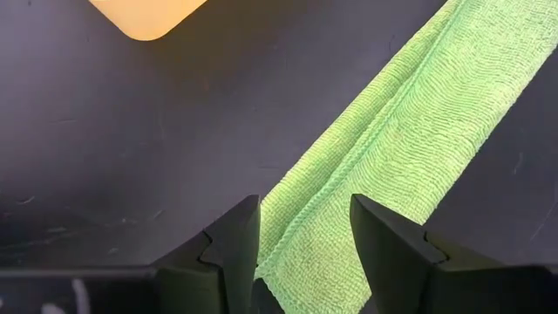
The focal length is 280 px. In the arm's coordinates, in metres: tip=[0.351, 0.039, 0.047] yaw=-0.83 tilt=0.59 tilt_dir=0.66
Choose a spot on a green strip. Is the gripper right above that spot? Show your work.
Green strip: at (288, 261)
Going straight down, the gripper lands at: (294, 215)
Error right in the picture ≈ -0.004 m
Error up in the picture ≈ -0.025 m
Picture right, in the arm's axes = (cos(yaw), sin(yaw)) = (cos(-0.83), sin(-0.83)) = (0.675, -0.738)
Picture up, in the arm's axes = (-sin(yaw), cos(yaw)) = (0.738, 0.675)
Move = error right × picture right + error up × picture up = -0.004 × (0.675, -0.738) + (-0.025) × (0.738, 0.675) = (-0.021, -0.014) m
Target = tip + move = (0.351, 0.039) + (-0.021, -0.014) = (0.330, 0.025) m
Distance to move = √((-0.021)² + (-0.014)²) = 0.025 m
Lined up (within 0.02 m)? 0.025 ≥ 0.02, so no
